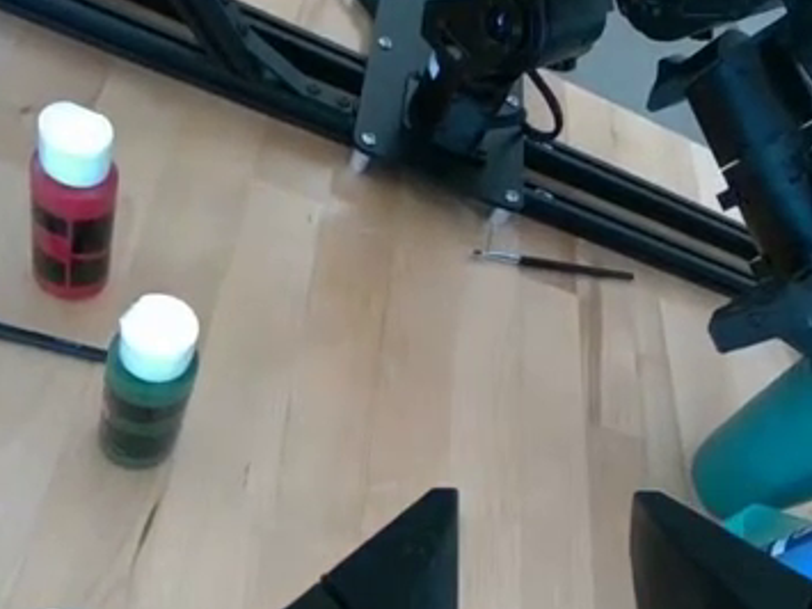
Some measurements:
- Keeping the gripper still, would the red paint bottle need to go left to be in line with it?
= no
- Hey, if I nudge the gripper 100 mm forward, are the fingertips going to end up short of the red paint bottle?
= yes
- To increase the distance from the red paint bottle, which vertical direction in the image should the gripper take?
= down
